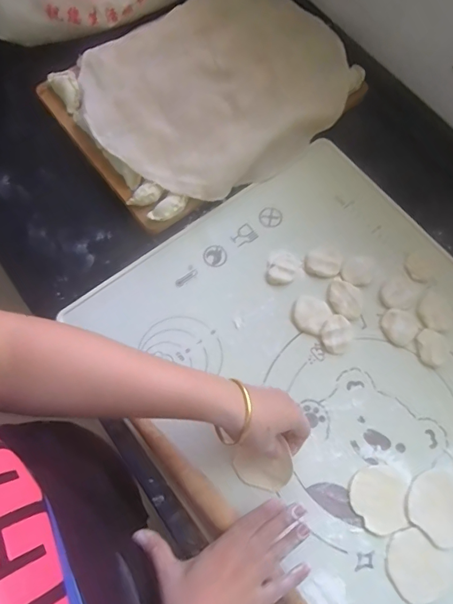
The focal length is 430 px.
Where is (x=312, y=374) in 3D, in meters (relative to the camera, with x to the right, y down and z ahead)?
(0.100, 0.085, 0.498)

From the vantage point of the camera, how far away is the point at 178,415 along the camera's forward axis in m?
0.366

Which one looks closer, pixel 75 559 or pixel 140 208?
pixel 75 559

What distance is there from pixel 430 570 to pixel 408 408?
0.159 metres

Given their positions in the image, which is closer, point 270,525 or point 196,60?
point 270,525

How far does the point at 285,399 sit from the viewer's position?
40.7 centimetres

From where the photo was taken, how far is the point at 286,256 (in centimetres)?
54.8

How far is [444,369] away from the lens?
0.499 meters

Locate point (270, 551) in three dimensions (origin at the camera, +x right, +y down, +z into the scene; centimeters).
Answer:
(4.0, 23.2, 39.7)

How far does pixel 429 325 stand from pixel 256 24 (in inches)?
19.60

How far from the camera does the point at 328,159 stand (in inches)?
23.72

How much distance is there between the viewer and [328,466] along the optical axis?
1.519 ft

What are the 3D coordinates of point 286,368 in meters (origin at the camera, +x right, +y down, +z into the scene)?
(0.070, 0.078, 0.500)

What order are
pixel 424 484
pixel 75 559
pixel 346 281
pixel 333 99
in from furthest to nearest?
pixel 333 99
pixel 346 281
pixel 424 484
pixel 75 559

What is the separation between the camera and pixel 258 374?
498mm

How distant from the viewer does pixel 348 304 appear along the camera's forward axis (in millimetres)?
524

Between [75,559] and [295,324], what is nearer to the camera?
[75,559]

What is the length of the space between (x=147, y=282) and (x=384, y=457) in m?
0.341

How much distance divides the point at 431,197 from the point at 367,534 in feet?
1.597

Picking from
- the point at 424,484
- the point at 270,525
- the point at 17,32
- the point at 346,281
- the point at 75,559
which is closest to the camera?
the point at 75,559

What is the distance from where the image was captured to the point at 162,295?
0.530 m

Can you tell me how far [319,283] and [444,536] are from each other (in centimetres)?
30.0

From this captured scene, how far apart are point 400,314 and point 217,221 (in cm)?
25.9
